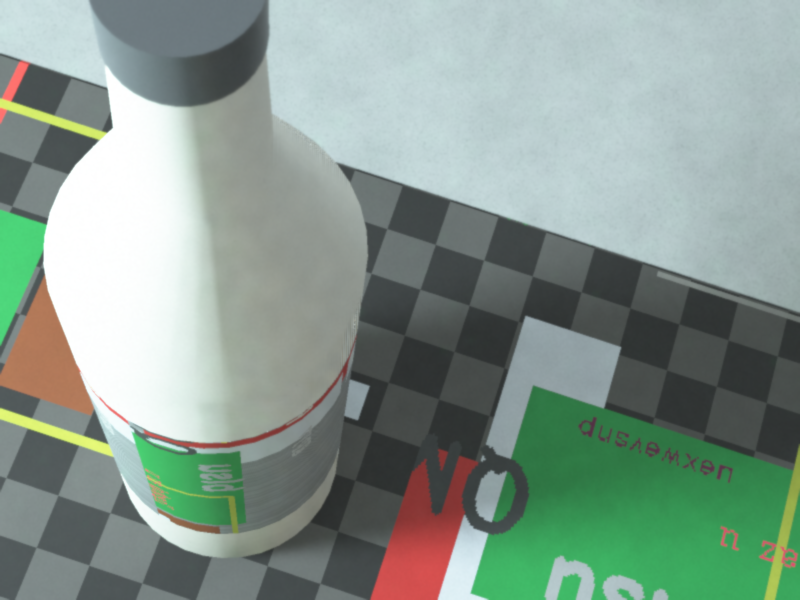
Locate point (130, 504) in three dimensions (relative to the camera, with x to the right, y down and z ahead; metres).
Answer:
(-0.093, 0.071, 0.517)

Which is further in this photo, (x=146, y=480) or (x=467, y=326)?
(x=467, y=326)

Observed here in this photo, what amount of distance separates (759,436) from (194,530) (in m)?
0.209

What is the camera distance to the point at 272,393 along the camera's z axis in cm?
34.7

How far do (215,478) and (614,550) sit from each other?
17.6 centimetres

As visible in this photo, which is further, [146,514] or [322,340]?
[146,514]

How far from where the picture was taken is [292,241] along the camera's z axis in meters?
0.319

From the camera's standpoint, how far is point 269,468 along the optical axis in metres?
0.410

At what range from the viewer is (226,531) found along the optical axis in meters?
0.472

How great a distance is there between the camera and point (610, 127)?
1295 millimetres

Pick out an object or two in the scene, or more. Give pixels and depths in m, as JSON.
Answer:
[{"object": "bottle", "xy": [208, 280], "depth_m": 0.312}]

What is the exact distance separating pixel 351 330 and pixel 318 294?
32 mm

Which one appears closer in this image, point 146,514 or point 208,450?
point 208,450

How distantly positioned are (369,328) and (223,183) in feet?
0.860

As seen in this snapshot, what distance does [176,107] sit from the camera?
258 mm

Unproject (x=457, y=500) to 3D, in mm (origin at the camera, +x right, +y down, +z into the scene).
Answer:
(20, 71, 526)

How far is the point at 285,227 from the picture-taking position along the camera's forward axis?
31.5 centimetres

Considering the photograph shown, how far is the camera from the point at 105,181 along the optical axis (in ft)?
1.018
